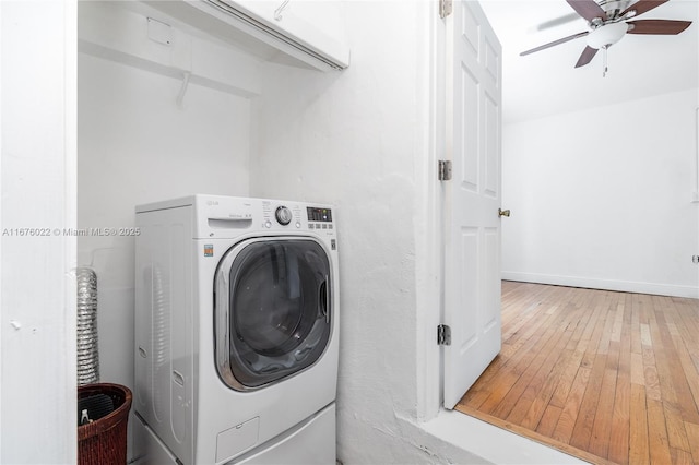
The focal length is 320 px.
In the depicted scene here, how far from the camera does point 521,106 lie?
4215 millimetres

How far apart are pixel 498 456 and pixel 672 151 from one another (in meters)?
4.60

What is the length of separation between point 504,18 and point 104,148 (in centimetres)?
282

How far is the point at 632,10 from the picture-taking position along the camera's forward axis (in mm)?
2066

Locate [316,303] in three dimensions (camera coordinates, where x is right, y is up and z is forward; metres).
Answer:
(-0.14, -0.31, 1.36)

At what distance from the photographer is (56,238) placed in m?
0.68

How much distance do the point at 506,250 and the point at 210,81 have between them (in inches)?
185

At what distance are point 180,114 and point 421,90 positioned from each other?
1.36 m

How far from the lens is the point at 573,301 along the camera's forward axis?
350 centimetres

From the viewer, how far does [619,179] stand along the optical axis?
407 cm

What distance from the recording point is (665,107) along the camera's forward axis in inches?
149

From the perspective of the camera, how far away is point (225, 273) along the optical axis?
103cm

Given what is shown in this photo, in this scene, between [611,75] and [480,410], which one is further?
[611,75]

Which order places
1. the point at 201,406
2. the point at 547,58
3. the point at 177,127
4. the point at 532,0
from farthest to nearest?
the point at 547,58 > the point at 532,0 > the point at 177,127 > the point at 201,406

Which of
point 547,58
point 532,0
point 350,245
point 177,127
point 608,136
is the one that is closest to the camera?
point 350,245

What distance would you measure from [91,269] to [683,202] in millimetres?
5582

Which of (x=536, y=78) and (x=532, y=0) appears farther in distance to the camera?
(x=536, y=78)

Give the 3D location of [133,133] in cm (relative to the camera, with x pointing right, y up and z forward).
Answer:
(-110, 50, 162)

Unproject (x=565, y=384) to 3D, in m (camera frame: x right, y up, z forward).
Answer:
(1.08, -0.76, 1.59)

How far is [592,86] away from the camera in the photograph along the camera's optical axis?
11.8ft

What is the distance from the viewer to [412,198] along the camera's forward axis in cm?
127

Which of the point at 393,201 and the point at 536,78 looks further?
the point at 536,78

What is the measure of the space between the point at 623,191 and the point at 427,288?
4.29 m
